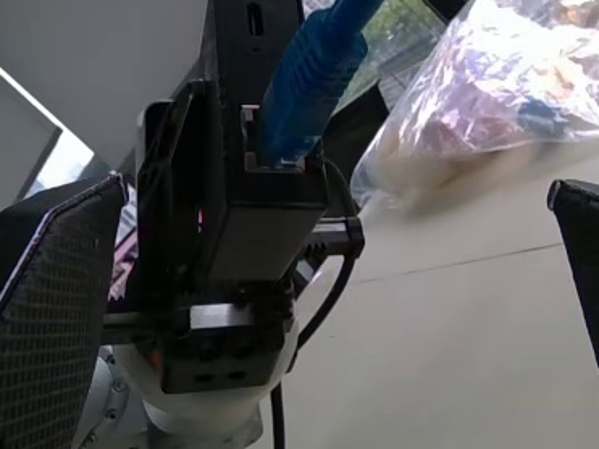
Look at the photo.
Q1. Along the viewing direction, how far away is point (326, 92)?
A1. 9.2 centimeters

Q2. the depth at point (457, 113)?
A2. 54.7 centimeters

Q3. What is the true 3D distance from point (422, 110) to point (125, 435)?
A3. 44.3 centimeters

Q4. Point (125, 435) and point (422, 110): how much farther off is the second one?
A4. 35.6 centimeters

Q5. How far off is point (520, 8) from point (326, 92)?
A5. 55.2 centimeters

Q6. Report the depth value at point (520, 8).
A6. 57.4 centimeters

